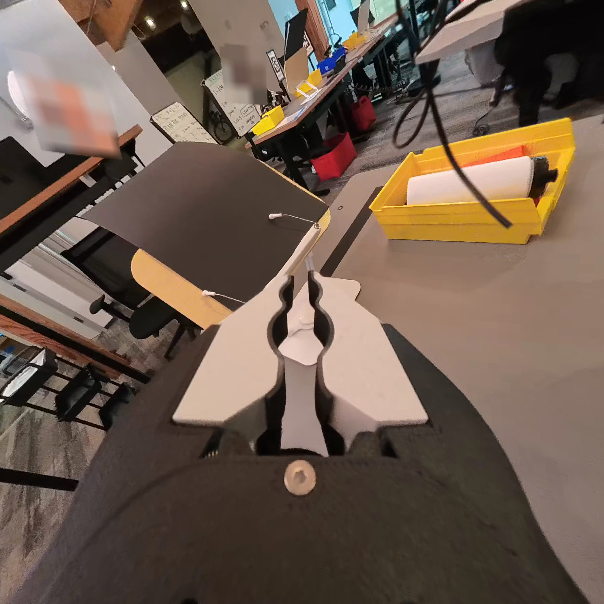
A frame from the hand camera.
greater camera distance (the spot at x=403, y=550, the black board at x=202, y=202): The black board at x=202, y=202
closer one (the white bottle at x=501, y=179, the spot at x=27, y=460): The white bottle at x=501, y=179
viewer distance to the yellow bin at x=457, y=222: 47.2 centimeters
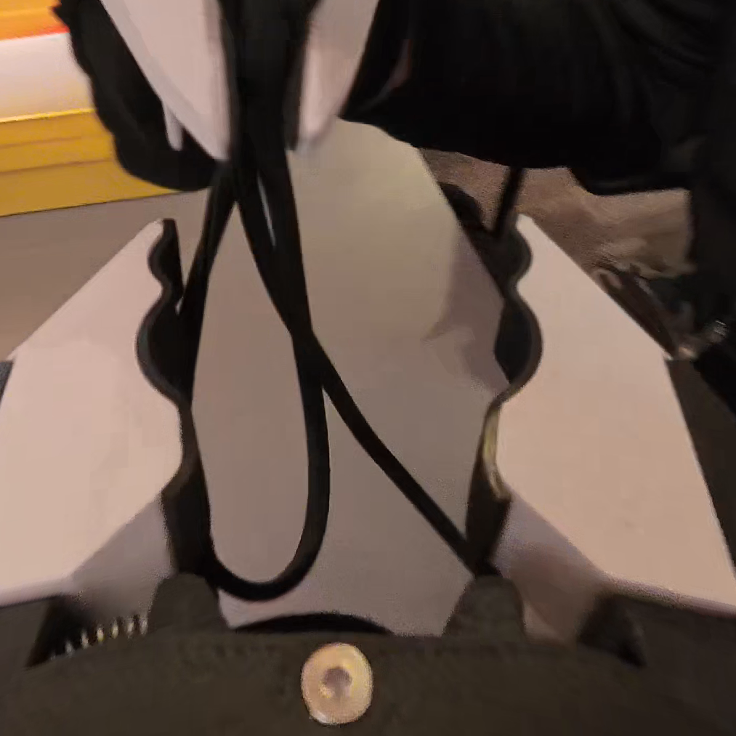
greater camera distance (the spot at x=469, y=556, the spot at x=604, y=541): The spot at x=469, y=556
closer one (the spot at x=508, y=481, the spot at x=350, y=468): The spot at x=508, y=481
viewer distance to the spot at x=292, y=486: 37.1 centimeters
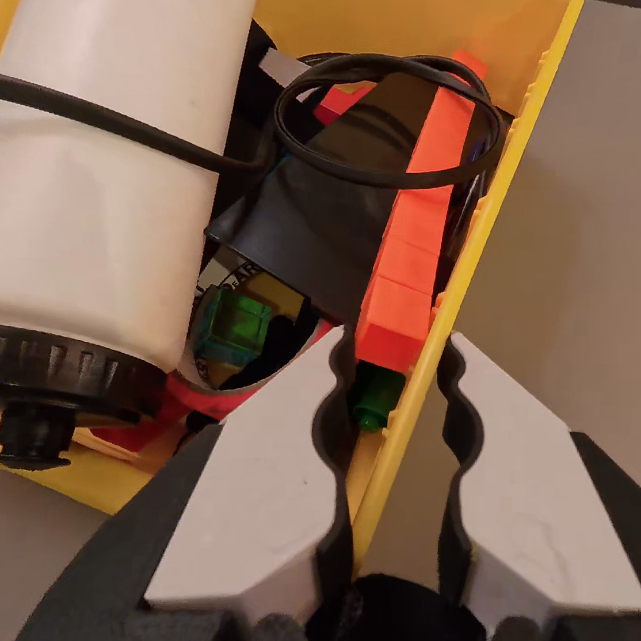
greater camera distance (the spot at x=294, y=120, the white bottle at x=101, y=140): The spot at x=294, y=120
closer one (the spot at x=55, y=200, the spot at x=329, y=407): The spot at x=329, y=407
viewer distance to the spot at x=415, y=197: 16.8 centimeters
